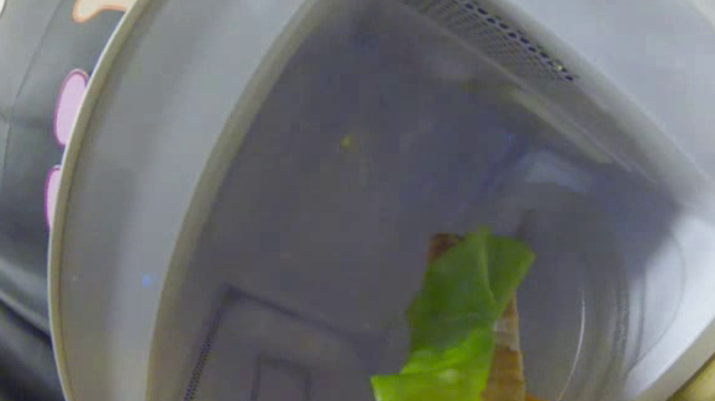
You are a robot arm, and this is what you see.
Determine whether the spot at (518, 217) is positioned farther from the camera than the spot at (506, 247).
Yes.

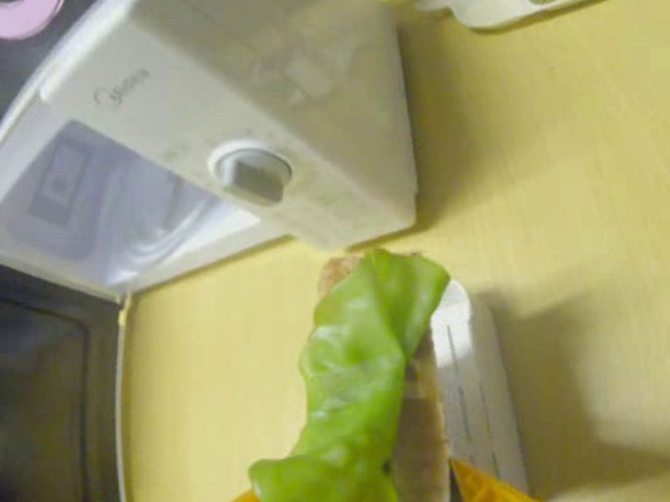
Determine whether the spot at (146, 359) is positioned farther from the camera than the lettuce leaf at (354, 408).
Yes.

